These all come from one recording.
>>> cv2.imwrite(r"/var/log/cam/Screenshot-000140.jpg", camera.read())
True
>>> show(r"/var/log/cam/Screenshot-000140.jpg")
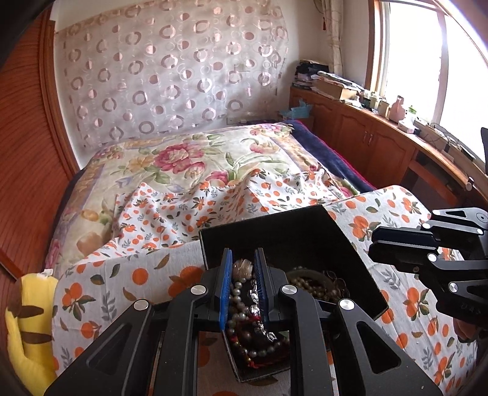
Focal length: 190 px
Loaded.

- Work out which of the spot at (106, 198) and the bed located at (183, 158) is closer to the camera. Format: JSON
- {"estimate": "spot at (106, 198)"}
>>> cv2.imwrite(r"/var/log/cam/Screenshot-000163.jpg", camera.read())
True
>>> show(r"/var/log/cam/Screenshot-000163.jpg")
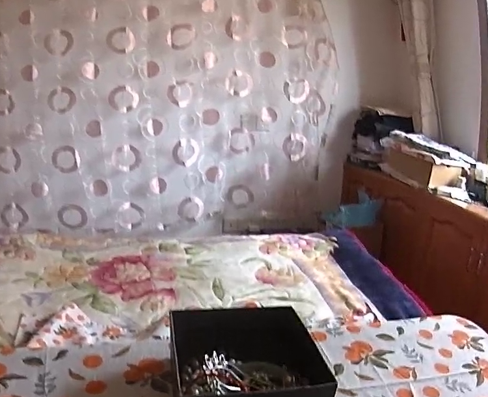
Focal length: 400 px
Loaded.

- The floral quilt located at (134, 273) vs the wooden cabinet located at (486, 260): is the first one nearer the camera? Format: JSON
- {"estimate": true}
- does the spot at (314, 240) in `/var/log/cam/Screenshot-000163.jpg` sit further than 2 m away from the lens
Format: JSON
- {"estimate": false}
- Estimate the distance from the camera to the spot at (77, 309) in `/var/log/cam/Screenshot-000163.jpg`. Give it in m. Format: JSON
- {"estimate_m": 0.895}
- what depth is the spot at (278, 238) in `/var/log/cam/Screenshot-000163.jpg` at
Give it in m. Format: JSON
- {"estimate_m": 1.576}
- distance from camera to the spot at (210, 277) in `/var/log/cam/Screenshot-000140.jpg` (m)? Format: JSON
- {"estimate_m": 0.093}
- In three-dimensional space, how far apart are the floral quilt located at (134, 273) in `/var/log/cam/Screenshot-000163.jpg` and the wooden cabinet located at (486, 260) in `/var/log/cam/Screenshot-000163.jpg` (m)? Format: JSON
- {"estimate_m": 1.344}
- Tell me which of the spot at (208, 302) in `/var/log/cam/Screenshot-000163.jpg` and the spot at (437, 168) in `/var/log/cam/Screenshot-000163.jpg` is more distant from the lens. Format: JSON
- {"estimate": "spot at (437, 168) in `/var/log/cam/Screenshot-000163.jpg`"}
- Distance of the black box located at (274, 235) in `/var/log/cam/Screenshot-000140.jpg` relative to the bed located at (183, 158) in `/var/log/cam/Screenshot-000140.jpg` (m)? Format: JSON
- {"estimate_m": 0.844}
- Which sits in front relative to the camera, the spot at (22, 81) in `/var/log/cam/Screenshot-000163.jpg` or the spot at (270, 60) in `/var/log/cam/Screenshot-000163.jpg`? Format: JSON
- {"estimate": "spot at (22, 81) in `/var/log/cam/Screenshot-000163.jpg`"}
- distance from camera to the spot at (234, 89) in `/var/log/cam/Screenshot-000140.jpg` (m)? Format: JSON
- {"estimate_m": 1.648}
